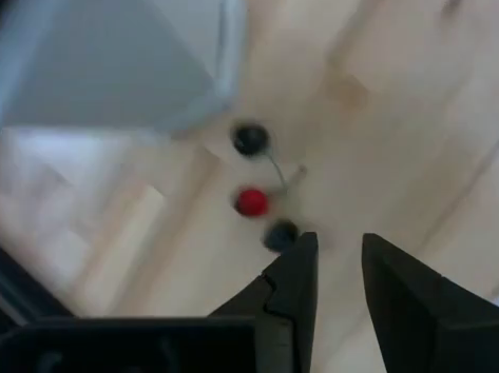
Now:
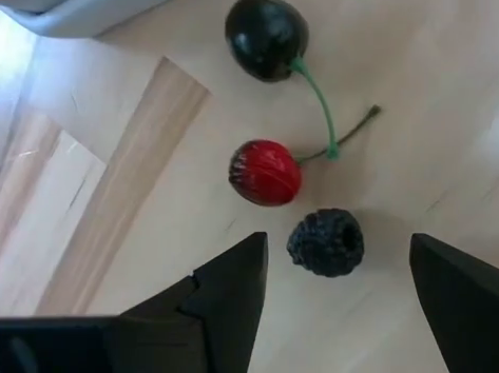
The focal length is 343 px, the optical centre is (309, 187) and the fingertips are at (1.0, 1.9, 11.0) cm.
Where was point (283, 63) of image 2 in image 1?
[257, 151]
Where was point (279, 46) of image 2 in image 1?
[254, 145]
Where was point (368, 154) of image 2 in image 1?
[302, 190]
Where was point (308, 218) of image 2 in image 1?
[274, 228]
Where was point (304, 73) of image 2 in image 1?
[268, 155]
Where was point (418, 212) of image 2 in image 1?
[330, 218]
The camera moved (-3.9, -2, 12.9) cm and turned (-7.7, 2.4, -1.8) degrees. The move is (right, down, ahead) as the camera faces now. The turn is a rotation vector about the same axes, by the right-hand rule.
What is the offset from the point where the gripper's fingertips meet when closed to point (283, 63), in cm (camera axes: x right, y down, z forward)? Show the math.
In image 1: (257, 151)
Lens distortion: small
Without the rotation = (257, 151) rotated by (7.7, -2.4, 1.8) degrees = (243, 101)
Parallax in x = 243 − 283 = -40 px
Pixels from centre = 243 − 309 = -66 px
Depth = (focal length × move right − pixels from centre × move ahead) / parallax = (343 × (-3.9) − (-66) × 12.9) / (-40) = (-1337.7 − (-851.4)) / (-40) = -486.3 / (-40) = 12.2 cm
Right of the camera = (x − centre x) × depth / focal length = (283 − 309) × 12.2 / 343 = -0.9 cm
Down from the camera = (y − centre y) × depth / focal length = (63 − 187) × 12.2 / 343 = -4.4 cm
From the fingertips = (right, down, depth) − fingertips = (-0.9, -4.4, 12.2) − (1.0, 1.9, 11.0) = (-1.9, -6.3, 1.2) cm
Would the fingertips close on that exact spot? no
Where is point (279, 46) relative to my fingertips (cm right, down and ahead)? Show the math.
In image 1: (254, 145)
Lens distortion: small
Without the rotation = (254, 145) rotated by (7.7, -2.4, 1.8) degrees = (240, 95)
Parallax in y = 95 − 46 = 49 px
Pixels from centre = 95 − 187 = -92 px
Depth = (focal length × move down − pixels from centre × move ahead) / parallax = (343 × (-2) − (-92) × 12.9) / 49 = (-686 − (-1186.8)) / 49 = 500.8 / 49 = 10.2 cm
Right of the camera = (x − centre x) × depth / focal length = (279 − 309) × 10.2 / 343 = -0.9 cm
Down from the camera = (y − centre y) × depth / focal length = (46 − 187) × 10.2 / 343 = -4.2 cm
From the fingertips = (right, down, depth) − fingertips = (-0.9, -4.2, 10.2) − (1.0, 1.9, 11.0) = (-1.9, -6.1, -0.8) cm
Would the fingertips close on that exact spot? no
